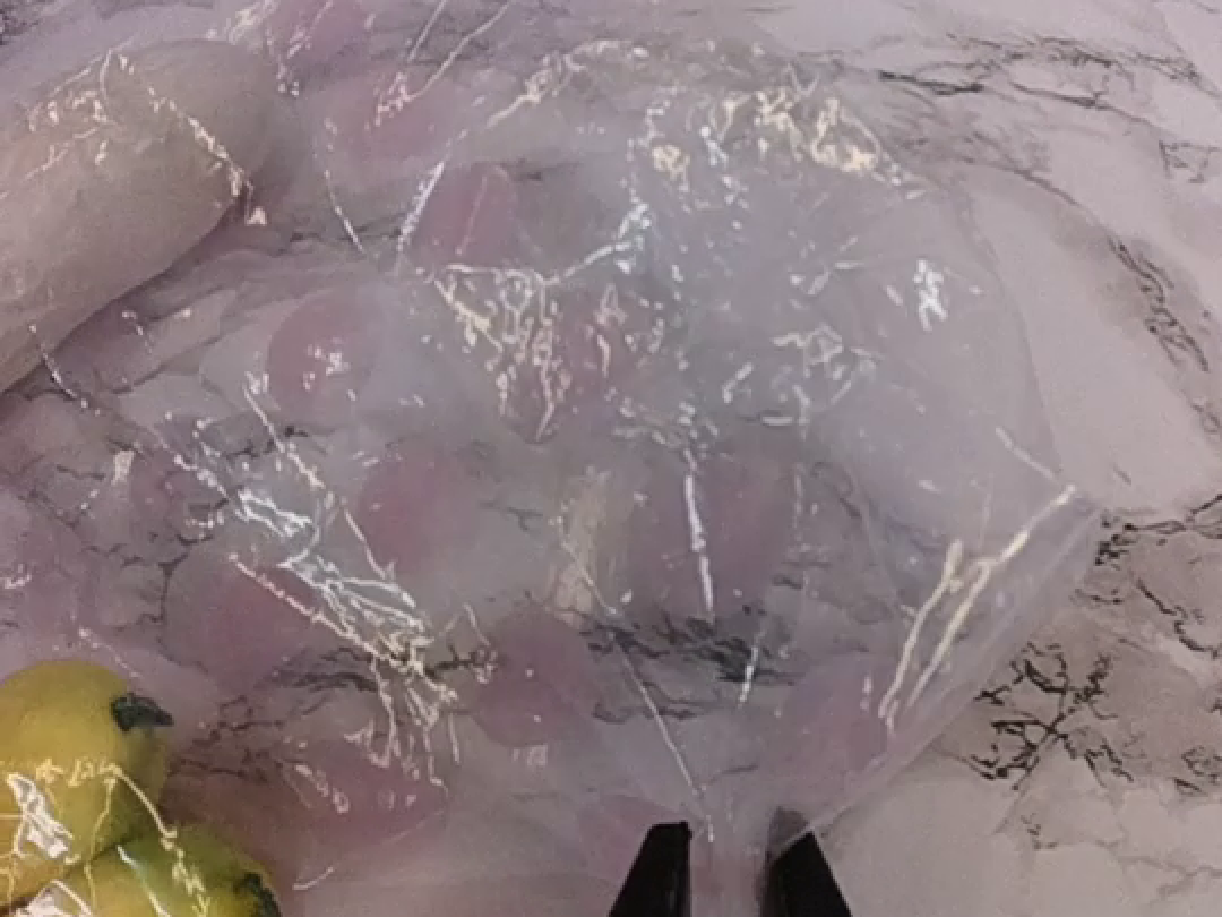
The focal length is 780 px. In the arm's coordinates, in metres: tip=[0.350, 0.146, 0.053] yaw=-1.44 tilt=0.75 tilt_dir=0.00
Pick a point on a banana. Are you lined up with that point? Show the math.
Banana: pixel (82, 743)
Spot straight below the gripper: (692, 798)
Error right in the picture ≈ -0.097 m
Error up in the picture ≈ 0.007 m
Picture right, in the arm's axes = (cos(yaw), sin(yaw)) = (cos(-1.44), sin(-1.44)) = (0.130, -0.991)
Picture up, in the arm's axes = (-sin(yaw), cos(yaw)) = (0.991, 0.130)
Move = error right × picture right + error up × picture up = -0.097 × (0.130, -0.991) + 0.007 × (0.991, 0.130) = (-0.006, 0.097) m
New position = tip + move = (0.350, 0.146) + (-0.006, 0.097) = (0.344, 0.243) m
Distance to move = √((-0.006)² + 0.097²) = 0.097 m
Lined up (within 0.02 m)? 0.097 ≥ 0.02, so no
